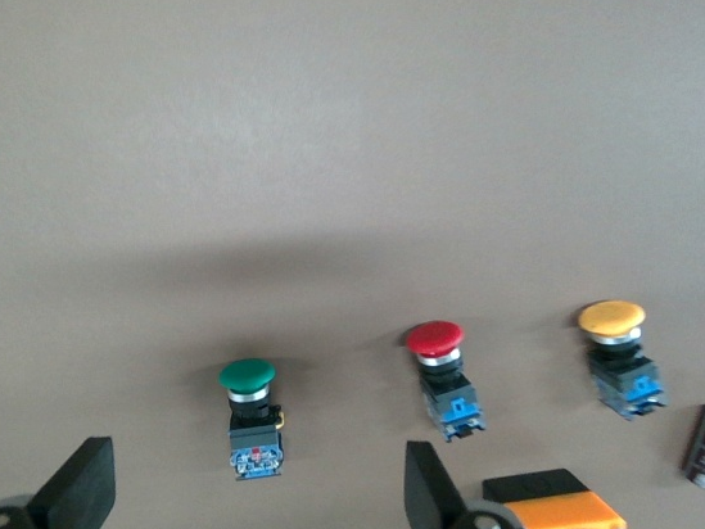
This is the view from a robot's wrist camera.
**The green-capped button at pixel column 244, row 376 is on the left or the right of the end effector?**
Easy: left.

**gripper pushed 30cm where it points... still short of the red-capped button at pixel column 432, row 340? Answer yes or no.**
no

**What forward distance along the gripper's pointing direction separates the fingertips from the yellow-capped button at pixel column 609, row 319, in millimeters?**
181mm ahead.

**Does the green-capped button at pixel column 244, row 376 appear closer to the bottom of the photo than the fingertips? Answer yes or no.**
No.

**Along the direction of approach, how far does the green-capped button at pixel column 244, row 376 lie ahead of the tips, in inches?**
7in along the approach axis.

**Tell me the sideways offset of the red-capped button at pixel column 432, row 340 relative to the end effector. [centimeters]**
Just about 10cm right.

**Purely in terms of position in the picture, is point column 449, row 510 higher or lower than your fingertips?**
Point column 449, row 510 is lower in the picture.

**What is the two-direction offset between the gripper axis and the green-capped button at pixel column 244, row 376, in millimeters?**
It's 24mm left and 32mm down.

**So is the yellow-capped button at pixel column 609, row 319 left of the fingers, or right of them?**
My answer: right.

